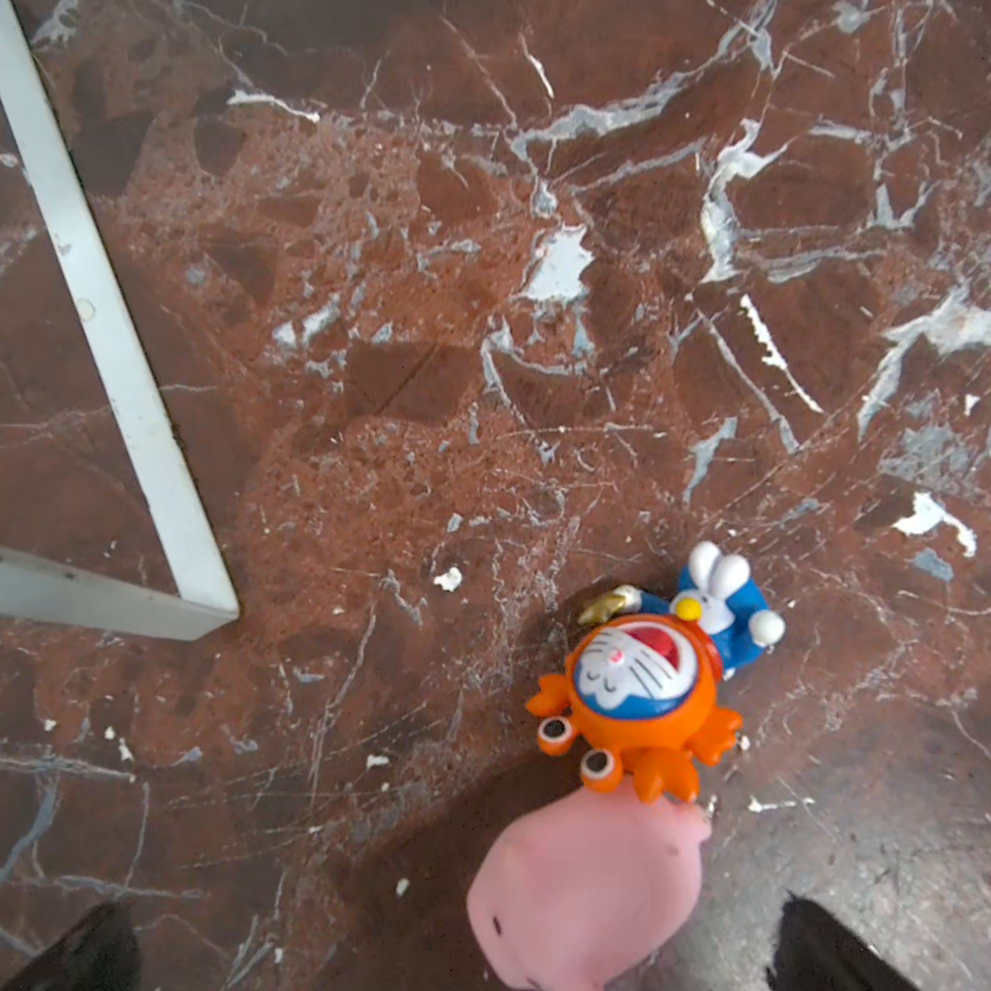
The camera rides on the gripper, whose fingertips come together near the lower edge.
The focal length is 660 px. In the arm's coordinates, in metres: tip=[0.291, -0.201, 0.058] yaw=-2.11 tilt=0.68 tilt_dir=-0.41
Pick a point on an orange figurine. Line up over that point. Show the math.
Orange figurine: pixel (636, 693)
Spot straight below the gripper: (468, 880)
Offset right in the image ≈ 0.032 m
Offset up in the image ≈ 0.033 m
Image right, in the arm's axes = (cos(yaw), sin(yaw)) = (cos(-2.11), sin(-2.11)) = (-0.513, -0.858)
Image up, in the arm's axes = (-sin(yaw), cos(yaw)) = (0.858, -0.513)
Move = offset right · image right + offset up · image up = 0.032 · (-0.513, -0.858) + 0.033 · (0.858, -0.513) = (0.012, -0.044) m
Target = tip + move = (0.291, -0.201) + (0.012, -0.044) = (0.303, -0.245) m
Length of the move = √(0.012² + (-0.044)²) = 0.046 m
Lined up before the move (within 0.02 m)? 0.046 ≥ 0.02, so no
